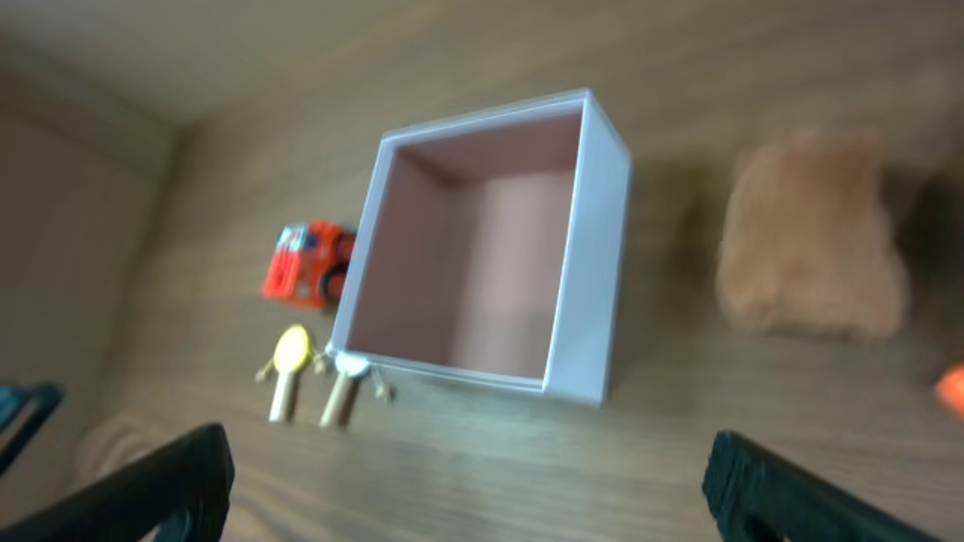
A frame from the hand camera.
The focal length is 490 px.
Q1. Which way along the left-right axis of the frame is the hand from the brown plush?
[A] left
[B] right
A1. [A] left

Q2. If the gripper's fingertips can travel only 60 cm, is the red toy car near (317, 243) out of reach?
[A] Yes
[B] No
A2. [B] No

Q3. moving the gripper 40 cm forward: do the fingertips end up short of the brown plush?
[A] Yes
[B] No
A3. [B] No

